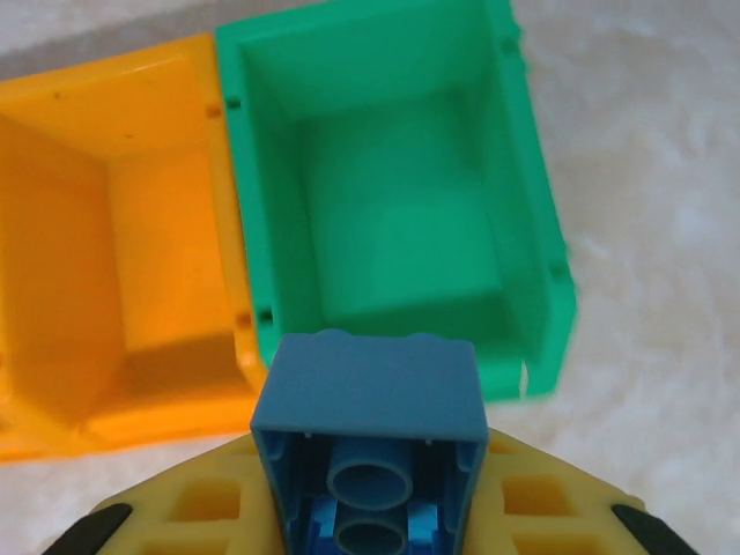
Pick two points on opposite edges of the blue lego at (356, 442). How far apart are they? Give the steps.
Physical size ≈ 3.1 cm
Opposite edges: (256, 442), (487, 442)
Size in pixels = 487 − 256 = 231 px
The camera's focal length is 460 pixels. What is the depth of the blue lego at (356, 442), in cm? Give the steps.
Depth = focal length × physical size / size in pixels = 460 × 3.1 / 231 = 6.2 cm
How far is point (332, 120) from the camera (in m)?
0.260
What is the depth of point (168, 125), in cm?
24.3
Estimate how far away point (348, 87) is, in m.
0.235
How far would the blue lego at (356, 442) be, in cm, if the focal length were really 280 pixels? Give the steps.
Depth = focal length × physical size / size in pixels = 280 × 3.1 / 231 = 3.8 cm
